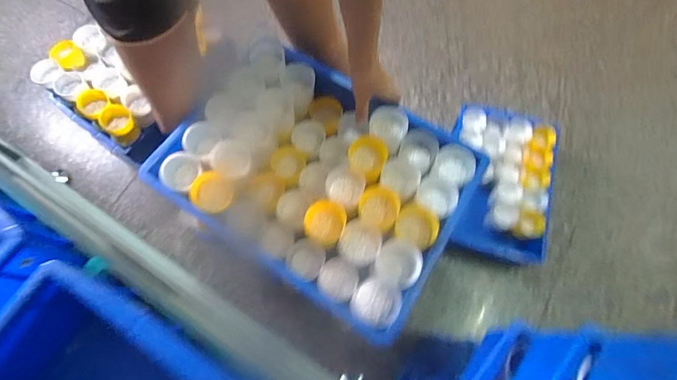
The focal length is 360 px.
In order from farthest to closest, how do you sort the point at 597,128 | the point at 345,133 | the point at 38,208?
the point at 597,128 → the point at 345,133 → the point at 38,208

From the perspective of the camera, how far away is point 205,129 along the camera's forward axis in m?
0.59

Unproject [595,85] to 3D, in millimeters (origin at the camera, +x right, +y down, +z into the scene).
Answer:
(788, -324, 1140)

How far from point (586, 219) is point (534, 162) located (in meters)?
0.23

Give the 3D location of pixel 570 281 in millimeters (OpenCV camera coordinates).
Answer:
(608, 240, 986)

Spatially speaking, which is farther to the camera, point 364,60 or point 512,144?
point 512,144

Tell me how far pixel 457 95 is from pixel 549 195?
0.41 m

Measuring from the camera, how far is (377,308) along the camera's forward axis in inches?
21.27

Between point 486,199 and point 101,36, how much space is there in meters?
1.03

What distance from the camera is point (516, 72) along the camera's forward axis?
1.16 meters

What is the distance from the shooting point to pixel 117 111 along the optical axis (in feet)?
2.59

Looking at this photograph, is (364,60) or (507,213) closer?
(364,60)

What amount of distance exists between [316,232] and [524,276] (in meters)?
0.68

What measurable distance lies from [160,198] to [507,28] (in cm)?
122.3

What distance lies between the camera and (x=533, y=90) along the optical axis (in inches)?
44.75

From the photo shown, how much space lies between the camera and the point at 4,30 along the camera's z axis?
1.22 m

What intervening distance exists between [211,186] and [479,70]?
0.98 meters

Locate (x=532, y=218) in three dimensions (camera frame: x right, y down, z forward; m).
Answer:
(0.485, 0.070, 0.931)

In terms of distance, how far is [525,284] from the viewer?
979 mm

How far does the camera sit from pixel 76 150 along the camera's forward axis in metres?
1.07

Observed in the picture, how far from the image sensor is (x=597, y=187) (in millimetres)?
1038

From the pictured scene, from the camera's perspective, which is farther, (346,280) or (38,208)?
(346,280)

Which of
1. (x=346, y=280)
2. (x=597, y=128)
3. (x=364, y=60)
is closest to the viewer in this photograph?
(x=364, y=60)
